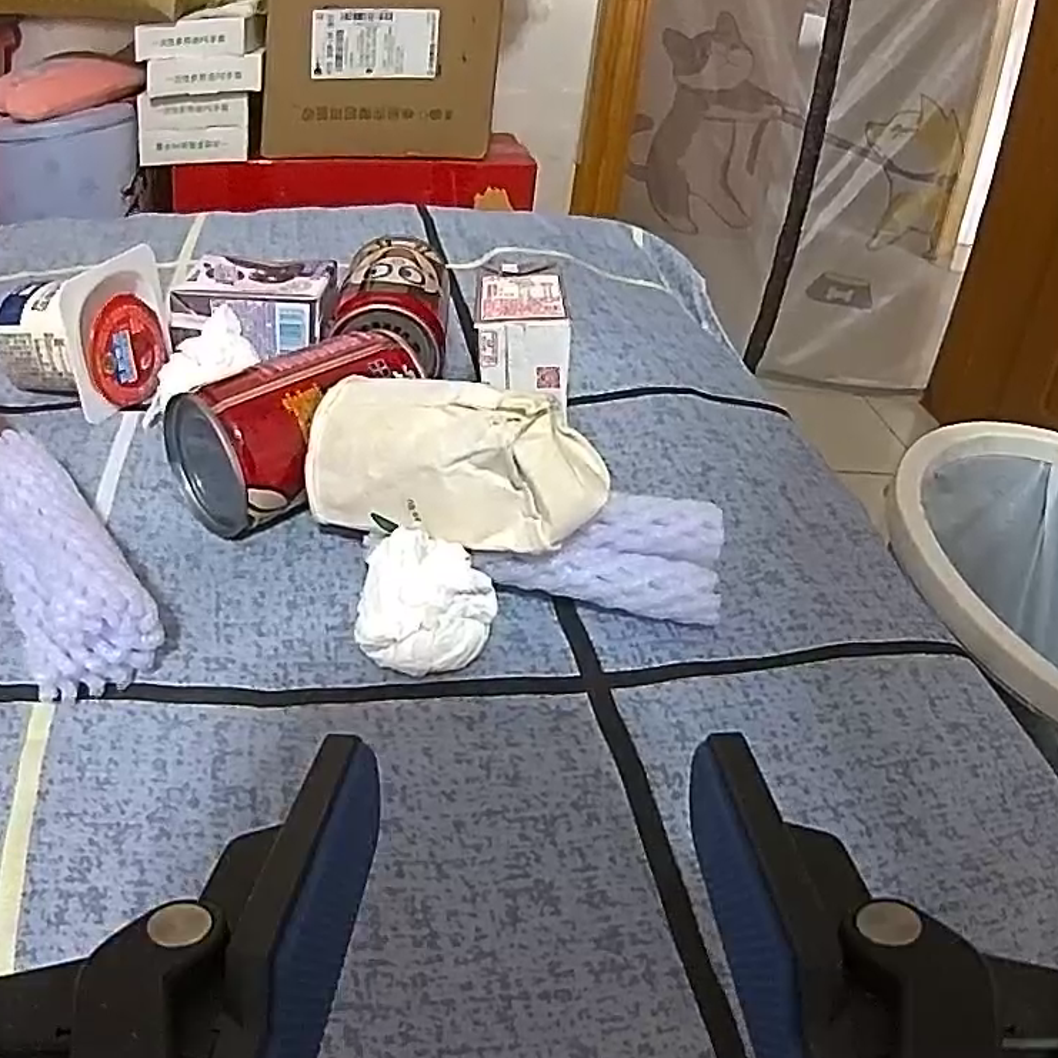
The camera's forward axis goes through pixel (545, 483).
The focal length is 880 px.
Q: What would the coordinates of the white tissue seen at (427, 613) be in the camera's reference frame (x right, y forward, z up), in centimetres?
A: (-3.1, 23.4, -2.4)
